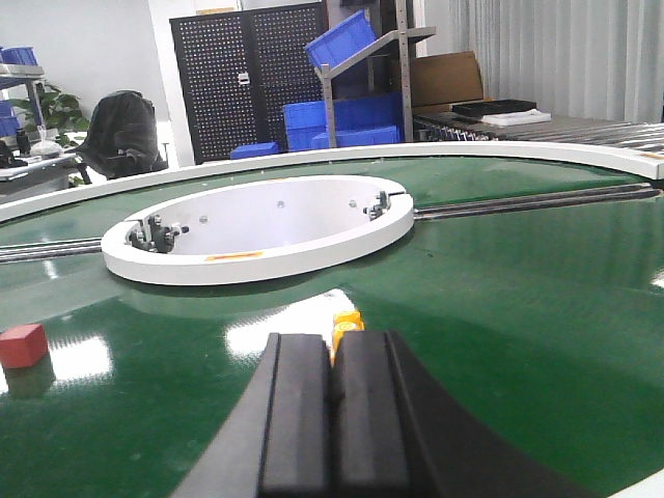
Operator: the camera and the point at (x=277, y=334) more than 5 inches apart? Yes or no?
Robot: No
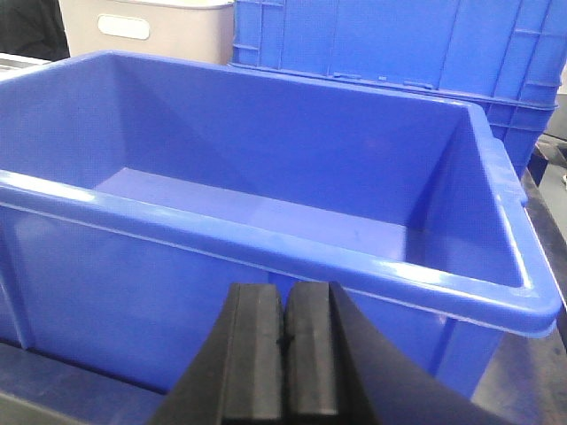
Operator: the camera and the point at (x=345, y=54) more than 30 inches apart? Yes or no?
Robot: No
